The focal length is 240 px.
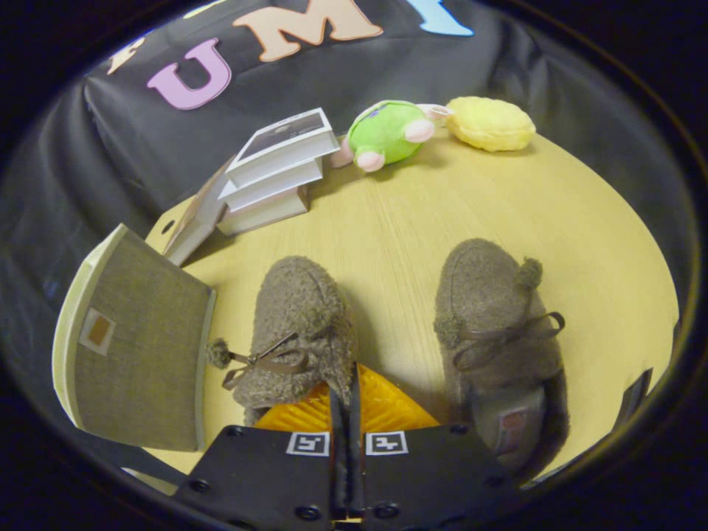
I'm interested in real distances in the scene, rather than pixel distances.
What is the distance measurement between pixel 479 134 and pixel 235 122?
0.69m

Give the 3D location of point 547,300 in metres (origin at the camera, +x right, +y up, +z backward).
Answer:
(0.187, -0.036, -0.176)

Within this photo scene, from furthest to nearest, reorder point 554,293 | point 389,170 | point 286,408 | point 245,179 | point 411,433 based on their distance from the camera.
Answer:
point 389,170
point 245,179
point 554,293
point 286,408
point 411,433

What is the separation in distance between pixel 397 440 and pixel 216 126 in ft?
2.96

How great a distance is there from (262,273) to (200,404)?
212 millimetres

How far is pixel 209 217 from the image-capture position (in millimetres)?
322

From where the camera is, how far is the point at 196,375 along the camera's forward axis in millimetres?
216

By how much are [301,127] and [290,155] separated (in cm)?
10.1

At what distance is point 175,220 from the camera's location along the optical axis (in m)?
0.55

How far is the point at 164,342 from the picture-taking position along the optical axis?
0.19m

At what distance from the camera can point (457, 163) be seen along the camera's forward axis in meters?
0.34

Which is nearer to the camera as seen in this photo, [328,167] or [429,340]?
[429,340]

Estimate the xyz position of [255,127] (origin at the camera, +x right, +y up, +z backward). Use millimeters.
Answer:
(-305, 507, -601)

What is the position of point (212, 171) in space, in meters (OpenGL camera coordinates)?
(-0.499, 0.391, -0.693)

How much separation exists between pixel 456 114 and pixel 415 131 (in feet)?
0.47

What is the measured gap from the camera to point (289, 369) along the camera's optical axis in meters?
0.10

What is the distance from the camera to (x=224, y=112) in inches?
20.88

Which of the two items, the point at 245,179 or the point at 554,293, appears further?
the point at 245,179

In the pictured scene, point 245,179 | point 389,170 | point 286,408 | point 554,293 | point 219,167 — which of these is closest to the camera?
point 286,408

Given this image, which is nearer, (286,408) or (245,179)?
(286,408)

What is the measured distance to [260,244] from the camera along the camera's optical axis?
338mm

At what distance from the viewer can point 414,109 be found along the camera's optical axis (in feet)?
0.94

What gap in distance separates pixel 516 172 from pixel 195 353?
21.19 inches
